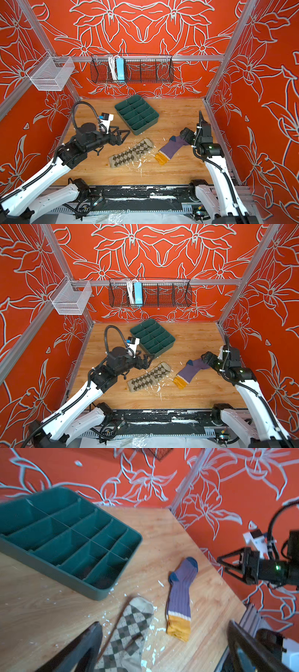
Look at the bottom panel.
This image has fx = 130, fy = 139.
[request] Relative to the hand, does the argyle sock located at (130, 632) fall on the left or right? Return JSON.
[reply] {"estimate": "left"}
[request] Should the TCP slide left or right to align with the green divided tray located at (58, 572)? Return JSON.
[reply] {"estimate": "left"}
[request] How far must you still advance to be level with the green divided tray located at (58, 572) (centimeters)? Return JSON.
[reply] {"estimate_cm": 16.9}
